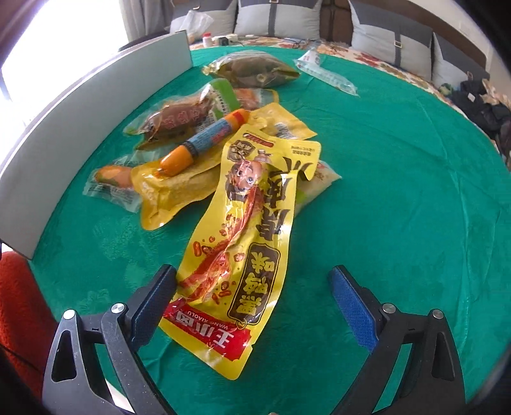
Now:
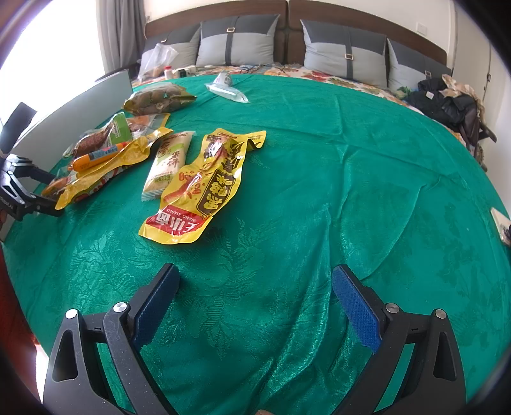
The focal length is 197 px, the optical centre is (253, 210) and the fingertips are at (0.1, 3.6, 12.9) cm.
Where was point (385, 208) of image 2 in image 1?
[481, 240]
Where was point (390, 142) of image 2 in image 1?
[472, 167]
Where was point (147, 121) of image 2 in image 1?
[256, 97]
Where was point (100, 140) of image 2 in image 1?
[197, 117]
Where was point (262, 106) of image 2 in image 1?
[373, 105]
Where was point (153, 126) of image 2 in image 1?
[267, 105]
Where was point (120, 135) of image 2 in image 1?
[230, 112]
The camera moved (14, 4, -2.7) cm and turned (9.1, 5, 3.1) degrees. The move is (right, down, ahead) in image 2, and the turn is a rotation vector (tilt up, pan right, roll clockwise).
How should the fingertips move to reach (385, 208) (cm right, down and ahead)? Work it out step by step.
Match in image 1: (481, 240)
Lens distortion: too large to triangulate
Depth by eye ≈ 14.4 cm
Right of the camera ≈ 11.6 cm
Down from the camera ≈ -0.2 cm
Offset = (right, down, depth) − fingertips = (11.6, -0.2, 14.4) − (0.1, 3.6, 12.9) = (11.5, -3.8, 1.5) cm
Would closing now pinch that exact spot? no
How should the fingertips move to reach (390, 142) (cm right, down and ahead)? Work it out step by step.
Match in image 1: (472, 167)
Lens distortion: too large to triangulate
Depth by eye ≈ 22.6 cm
Right of the camera ≈ 20.4 cm
Down from the camera ≈ -10.1 cm
Offset = (right, down, depth) − fingertips = (20.4, -10.1, 22.6) − (0.1, 3.6, 12.9) = (20.3, -13.7, 9.7) cm
Would closing now pinch that exact spot? no
